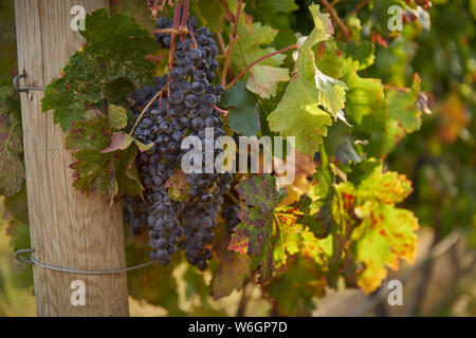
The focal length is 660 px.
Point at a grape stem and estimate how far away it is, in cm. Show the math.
Pixel: (257, 61)
Edges: (225, 87), (296, 44)
Apparent size = sqrt((296 - 225)**2 + (87 - 44)**2) = 83 px
Real size ~ 7.6 cm
Distance from the camera = focal length * real size / apparent size = 660 * 7.6 / 83 = 60.4 cm
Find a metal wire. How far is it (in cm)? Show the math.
Pixel: (71, 269)
Edges: (15, 258), (154, 262)
Apparent size = sqrt((154 - 15)**2 + (262 - 258)**2) = 139 px
Real size ~ 14.2 cm
Distance from the camera = focal length * real size / apparent size = 660 * 14.2 / 139 = 67.4 cm
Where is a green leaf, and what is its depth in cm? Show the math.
Pixel: (309, 94)
Edges: (299, 150), (317, 5)
Apparent size = sqrt((317 - 299)**2 + (150 - 5)**2) = 146 px
Real size ~ 12.9 cm
Distance from the camera = focal length * real size / apparent size = 660 * 12.9 / 146 = 58.3 cm
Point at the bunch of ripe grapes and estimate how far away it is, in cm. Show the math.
Pixel: (167, 150)
Edges: (169, 262), (190, 17)
Apparent size = sqrt((190 - 169)**2 + (262 - 17)**2) = 246 px
Real size ~ 22.8 cm
Distance from the camera = focal length * real size / apparent size = 660 * 22.8 / 246 = 61.2 cm
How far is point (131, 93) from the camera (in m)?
0.655
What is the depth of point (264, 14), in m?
0.734
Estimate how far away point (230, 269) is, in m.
0.730
